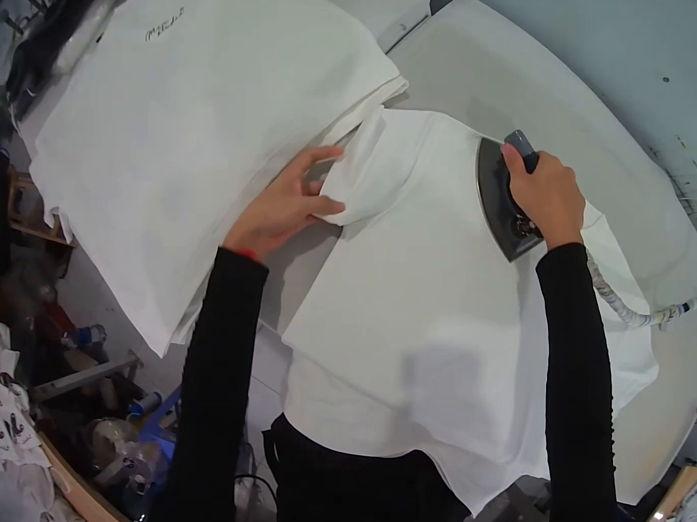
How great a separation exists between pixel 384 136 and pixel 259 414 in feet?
4.41

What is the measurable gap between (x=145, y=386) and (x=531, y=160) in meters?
1.78

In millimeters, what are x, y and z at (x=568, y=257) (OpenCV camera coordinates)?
(251, -6, 294)

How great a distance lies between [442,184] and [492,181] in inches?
3.17

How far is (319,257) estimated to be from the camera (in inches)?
17.67

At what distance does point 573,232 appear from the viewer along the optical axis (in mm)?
296

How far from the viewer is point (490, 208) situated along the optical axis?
1.458ft

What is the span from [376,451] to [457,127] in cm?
56.1

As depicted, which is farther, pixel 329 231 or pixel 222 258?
pixel 329 231

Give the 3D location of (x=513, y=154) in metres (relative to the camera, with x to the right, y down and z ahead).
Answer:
(0.215, -0.146, 0.356)

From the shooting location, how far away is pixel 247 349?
361 millimetres

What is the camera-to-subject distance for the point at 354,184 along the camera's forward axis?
1.353 ft

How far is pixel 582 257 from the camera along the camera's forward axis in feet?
0.96

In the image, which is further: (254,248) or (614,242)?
(614,242)

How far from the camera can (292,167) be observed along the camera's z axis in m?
0.39

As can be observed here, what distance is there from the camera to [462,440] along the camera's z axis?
44.2cm

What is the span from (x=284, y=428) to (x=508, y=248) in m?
0.50

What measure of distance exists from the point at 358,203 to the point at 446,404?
0.34 meters

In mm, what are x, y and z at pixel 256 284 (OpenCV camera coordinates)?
(-115, 28, 376)

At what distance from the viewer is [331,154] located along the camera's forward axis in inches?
16.46
